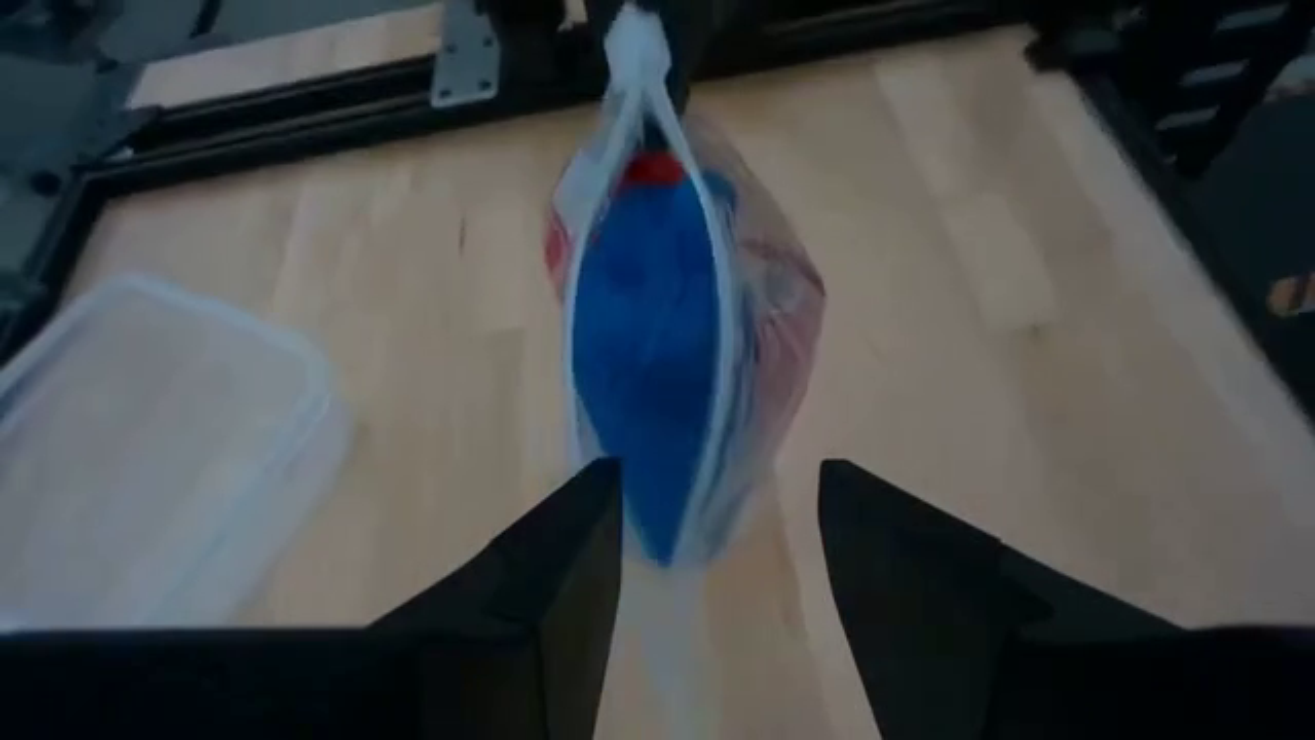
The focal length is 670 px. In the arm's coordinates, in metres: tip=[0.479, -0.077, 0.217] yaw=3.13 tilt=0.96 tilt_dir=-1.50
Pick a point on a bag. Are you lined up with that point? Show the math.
Bag: pixel (687, 284)
Where the gripper would land, going straight down: (751, 707)
Error right in the picture ≈ -0.006 m
Error up in the picture ≈ 0.047 m
Picture right, in the arm's axes = (cos(yaw), sin(yaw)) = (cos(3.13), sin(3.13)) = (-1.000, 0.012)
Picture up, in the arm's axes = (-sin(yaw), cos(yaw)) = (-0.012, -1.000)
Move = error right · picture right + error up · picture up = -0.006 · (-1.000, 0.012) + 0.047 · (-0.012, -1.000) = (0.005, -0.047) m
Target = tip + move = (0.479, -0.077) + (0.005, -0.047) = (0.484, -0.124) m
Length of the move = √(0.005² + (-0.047)²) = 0.047 m
Lined up (within 0.02 m)? 0.047 ≥ 0.02, so no
